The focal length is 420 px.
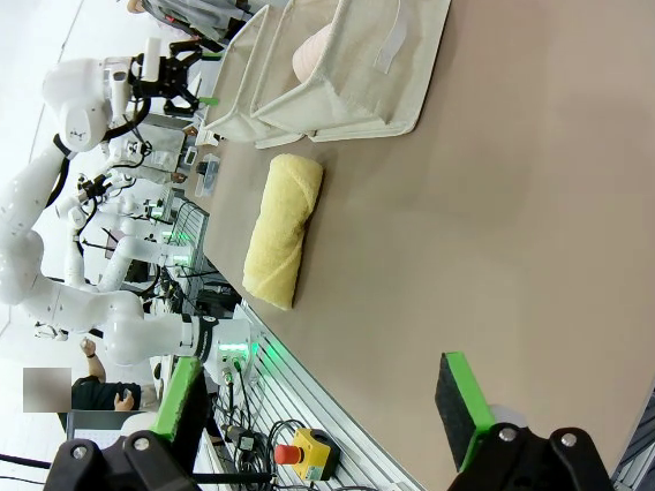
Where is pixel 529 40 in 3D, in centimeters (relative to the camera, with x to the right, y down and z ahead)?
(18.5, -18.9, 32.1)

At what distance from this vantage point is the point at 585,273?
0.252 m

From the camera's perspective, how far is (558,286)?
269 millimetres

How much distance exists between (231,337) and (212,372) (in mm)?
113

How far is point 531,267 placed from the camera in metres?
0.293

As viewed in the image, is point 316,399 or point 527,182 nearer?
point 527,182

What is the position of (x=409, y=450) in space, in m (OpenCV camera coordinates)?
(0.078, 0.193, 0.358)

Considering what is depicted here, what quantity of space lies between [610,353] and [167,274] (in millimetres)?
2453

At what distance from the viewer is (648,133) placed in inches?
8.61

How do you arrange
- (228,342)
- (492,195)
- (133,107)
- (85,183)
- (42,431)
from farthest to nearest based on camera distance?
(42,431), (85,183), (228,342), (133,107), (492,195)

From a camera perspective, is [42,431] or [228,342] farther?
[42,431]

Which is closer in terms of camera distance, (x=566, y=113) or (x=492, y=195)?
(x=566, y=113)

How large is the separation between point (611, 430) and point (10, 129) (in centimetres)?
523.5

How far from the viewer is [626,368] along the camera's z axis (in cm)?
21.0

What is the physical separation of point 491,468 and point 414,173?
38.1 cm

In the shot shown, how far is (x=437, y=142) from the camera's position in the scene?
0.413m

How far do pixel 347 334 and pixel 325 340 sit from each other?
47 mm

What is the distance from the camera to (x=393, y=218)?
17.85 inches

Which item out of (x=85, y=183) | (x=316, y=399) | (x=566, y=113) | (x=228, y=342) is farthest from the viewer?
(x=85, y=183)

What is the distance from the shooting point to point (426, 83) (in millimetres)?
431

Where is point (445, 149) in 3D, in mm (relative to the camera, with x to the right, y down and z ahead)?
(118, -97, 400)

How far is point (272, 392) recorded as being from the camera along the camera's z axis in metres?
0.944

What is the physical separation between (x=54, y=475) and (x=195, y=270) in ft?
7.050
